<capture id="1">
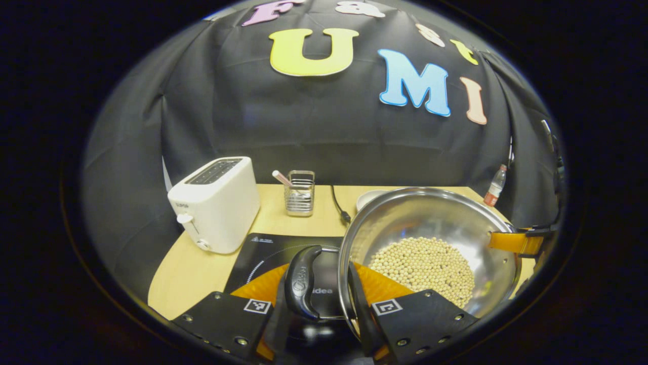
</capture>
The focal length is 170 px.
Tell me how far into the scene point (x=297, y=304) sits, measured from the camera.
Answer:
7.7 cm
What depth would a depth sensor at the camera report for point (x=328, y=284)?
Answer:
19.7 cm
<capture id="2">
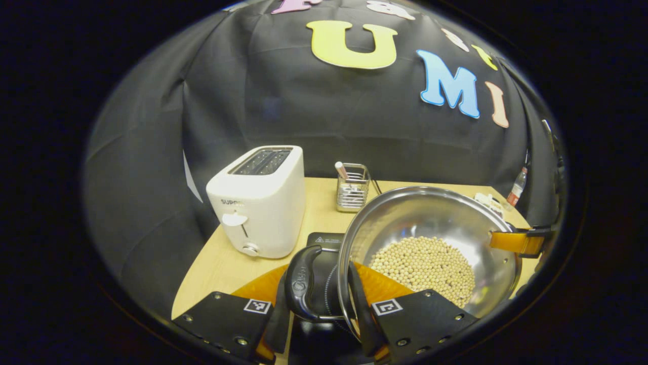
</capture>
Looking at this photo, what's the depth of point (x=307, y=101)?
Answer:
46.4 cm
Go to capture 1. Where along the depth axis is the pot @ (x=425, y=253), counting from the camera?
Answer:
18.9 cm
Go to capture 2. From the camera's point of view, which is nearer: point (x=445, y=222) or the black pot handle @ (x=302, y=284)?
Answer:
The black pot handle @ (x=302, y=284)
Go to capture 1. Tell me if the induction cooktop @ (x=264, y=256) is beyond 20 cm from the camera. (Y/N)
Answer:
Y
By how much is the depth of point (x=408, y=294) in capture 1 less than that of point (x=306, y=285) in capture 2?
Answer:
2.7 cm
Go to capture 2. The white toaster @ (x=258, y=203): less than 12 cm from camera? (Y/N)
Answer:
N
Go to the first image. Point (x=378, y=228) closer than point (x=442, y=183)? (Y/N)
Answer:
Y
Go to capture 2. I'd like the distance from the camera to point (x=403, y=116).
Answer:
48.6 cm
